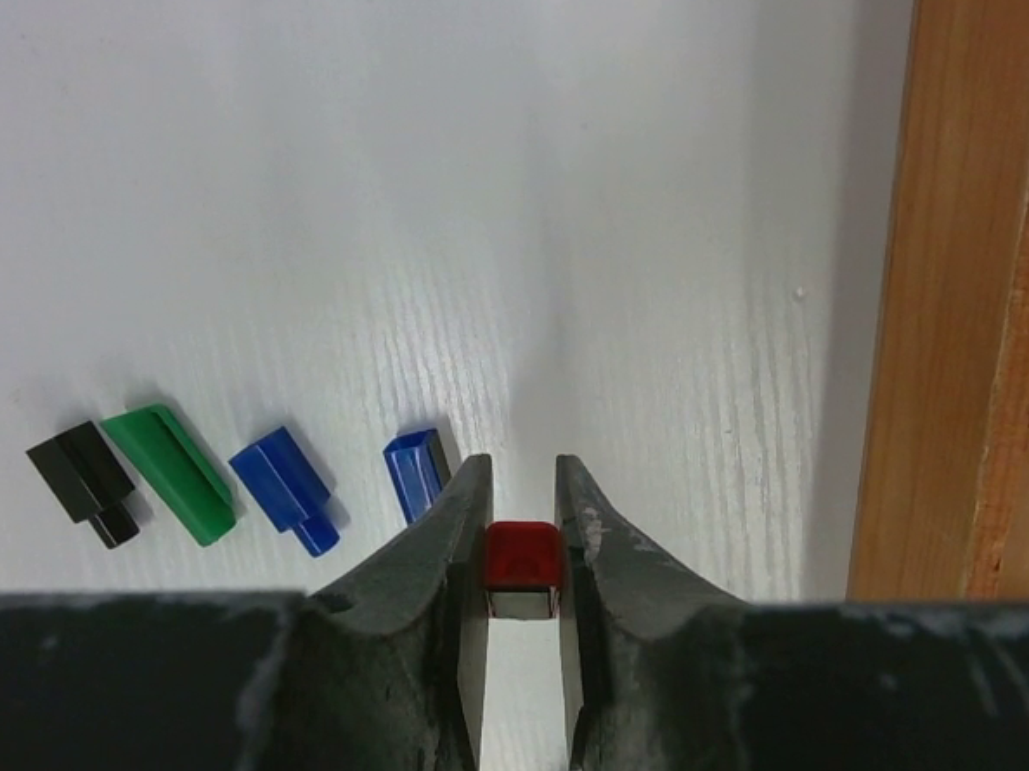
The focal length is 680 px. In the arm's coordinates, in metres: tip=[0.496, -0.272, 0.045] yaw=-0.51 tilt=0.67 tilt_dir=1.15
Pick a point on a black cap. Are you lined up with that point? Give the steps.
Black cap: at (75, 461)
Where the gripper would land, going straight down: (523, 468)
Offset right in the image ≈ -0.117 m
Offset up in the image ≈ -0.006 m
Image right, in the arm's axes = (cos(yaw), sin(yaw)) = (cos(-0.51), sin(-0.51)) = (0.873, -0.488)
Image up, in the arm's axes = (-sin(yaw), cos(yaw)) = (0.488, 0.873)
Move = offset right × image right + offset up × image up = -0.117 × (0.873, -0.488) + (-0.006) × (0.488, 0.873) = (-0.105, 0.052) m
New position = tip + move = (0.496, -0.272) + (-0.105, 0.052) = (0.391, -0.220) m
Distance to move = √((-0.105)² + 0.052²) = 0.117 m
Lined up (within 0.02 m)? 0.117 ≥ 0.02, so no
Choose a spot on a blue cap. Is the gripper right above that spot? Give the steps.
Blue cap: at (274, 470)
Where the gripper would land, going straight down: (523, 468)
Offset right in the image ≈ -0.064 m
Offset up in the image ≈ -0.007 m
Image right, in the arm's axes = (cos(yaw), sin(yaw)) = (cos(-0.51), sin(-0.51)) = (0.873, -0.488)
Image up, in the arm's axes = (-sin(yaw), cos(yaw)) = (0.488, 0.873)
Move = offset right × image right + offset up × image up = -0.064 × (0.873, -0.488) + (-0.007) × (0.488, 0.873) = (-0.059, 0.025) m
New position = tip + move = (0.496, -0.272) + (-0.059, 0.025) = (0.437, -0.247) m
Distance to move = √((-0.059)² + 0.025²) = 0.064 m
Lined up (within 0.02 m)? 0.064 ≥ 0.02, so no
